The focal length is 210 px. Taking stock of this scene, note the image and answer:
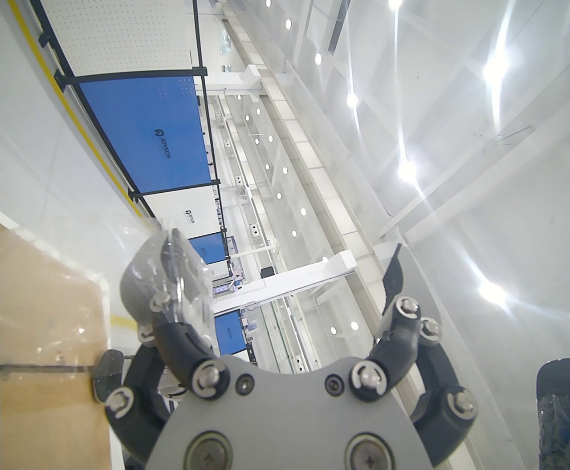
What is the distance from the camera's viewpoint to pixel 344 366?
62 millimetres

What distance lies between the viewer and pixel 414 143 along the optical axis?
4149mm

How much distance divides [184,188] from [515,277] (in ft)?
16.79

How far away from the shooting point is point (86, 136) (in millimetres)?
1788

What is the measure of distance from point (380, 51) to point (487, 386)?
22.961ft

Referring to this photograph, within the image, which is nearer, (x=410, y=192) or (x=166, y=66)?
(x=166, y=66)

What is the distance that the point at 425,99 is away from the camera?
3781 millimetres

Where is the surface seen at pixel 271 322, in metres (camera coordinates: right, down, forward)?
(-0.639, 2.904, 6.986)

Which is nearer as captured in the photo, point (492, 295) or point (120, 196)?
point (120, 196)

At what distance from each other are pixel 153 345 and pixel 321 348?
7.37m

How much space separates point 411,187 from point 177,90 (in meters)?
4.34

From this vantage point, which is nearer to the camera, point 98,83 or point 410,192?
point 98,83

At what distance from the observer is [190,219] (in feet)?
10.83

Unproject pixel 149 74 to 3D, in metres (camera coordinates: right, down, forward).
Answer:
(-1.176, -1.326, 1.663)

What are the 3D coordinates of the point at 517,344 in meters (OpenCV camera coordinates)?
(3.730, 1.805, 3.134)

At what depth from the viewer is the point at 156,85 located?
68.81 inches

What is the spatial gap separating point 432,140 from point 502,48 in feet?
5.35

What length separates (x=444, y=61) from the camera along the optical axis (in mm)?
3349

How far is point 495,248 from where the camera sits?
327.8cm

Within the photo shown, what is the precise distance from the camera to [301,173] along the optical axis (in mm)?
6772

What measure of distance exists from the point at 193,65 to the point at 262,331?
7.03m

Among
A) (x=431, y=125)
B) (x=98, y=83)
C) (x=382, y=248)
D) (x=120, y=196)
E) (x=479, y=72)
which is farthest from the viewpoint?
(x=382, y=248)

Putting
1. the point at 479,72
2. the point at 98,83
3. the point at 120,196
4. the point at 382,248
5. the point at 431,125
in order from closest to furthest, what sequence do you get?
1. the point at 98,83
2. the point at 120,196
3. the point at 479,72
4. the point at 431,125
5. the point at 382,248
